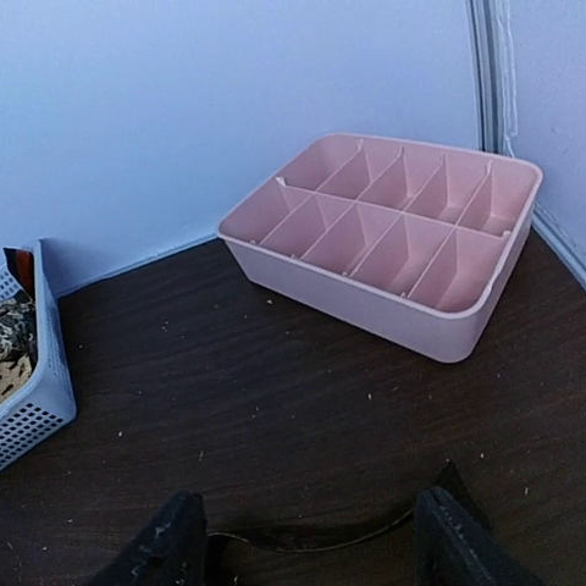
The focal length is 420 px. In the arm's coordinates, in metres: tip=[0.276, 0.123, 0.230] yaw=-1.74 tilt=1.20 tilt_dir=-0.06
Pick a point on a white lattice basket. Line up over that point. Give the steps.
White lattice basket: pixel (42, 405)
Going straight down, the gripper lands at: (393, 575)
Error right in the picture ≈ -0.338 m
Error up in the picture ≈ 0.149 m
Picture right, in the arm's axes = (cos(yaw), sin(yaw)) = (cos(-1.74), sin(-1.74)) = (-0.168, -0.986)
Picture up, in the arm's axes = (-sin(yaw), cos(yaw)) = (0.986, -0.168)
Move = error right × picture right + error up × picture up = -0.338 × (-0.168, -0.986) + 0.149 × (0.986, -0.168) = (0.204, 0.308) m
New position = tip + move = (0.276, 0.123) + (0.204, 0.308) = (0.480, 0.431) m
Distance to move = √(0.204² + 0.308²) = 0.369 m
Lined up already (within 0.02 m)? 0.369 ≥ 0.02, so no
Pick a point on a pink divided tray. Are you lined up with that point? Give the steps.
Pink divided tray: pixel (397, 237)
Going straight down, the gripper lands at: (393, 575)
Error right in the picture ≈ 0.049 m
Error up in the picture ≈ 0.303 m
Picture right, in the arm's axes = (cos(yaw), sin(yaw)) = (cos(-1.74), sin(-1.74)) = (-0.168, -0.986)
Picture up, in the arm's axes = (-sin(yaw), cos(yaw)) = (0.986, -0.168)
Move = error right × picture right + error up × picture up = 0.049 × (-0.168, -0.986) + 0.303 × (0.986, -0.168) = (0.291, -0.099) m
New position = tip + move = (0.276, 0.123) + (0.291, -0.099) = (0.567, 0.024) m
Distance to move = √(0.291² + (-0.099)²) = 0.307 m
Lined up (within 0.02 m)? 0.307 ≥ 0.02, so no
